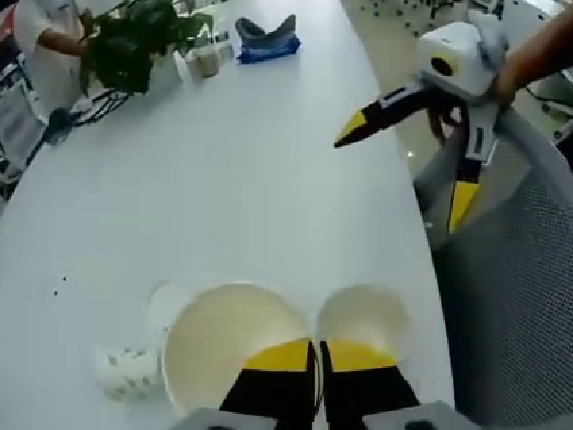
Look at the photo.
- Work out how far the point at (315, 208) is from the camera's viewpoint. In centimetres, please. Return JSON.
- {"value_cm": 39.5}
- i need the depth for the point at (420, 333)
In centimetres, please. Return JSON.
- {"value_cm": 27.2}
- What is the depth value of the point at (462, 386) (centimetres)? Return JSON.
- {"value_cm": 24.3}
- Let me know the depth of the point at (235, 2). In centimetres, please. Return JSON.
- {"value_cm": 142.1}
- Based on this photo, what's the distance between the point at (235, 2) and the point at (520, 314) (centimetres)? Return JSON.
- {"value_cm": 197.2}
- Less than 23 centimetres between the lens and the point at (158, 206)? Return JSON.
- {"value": false}
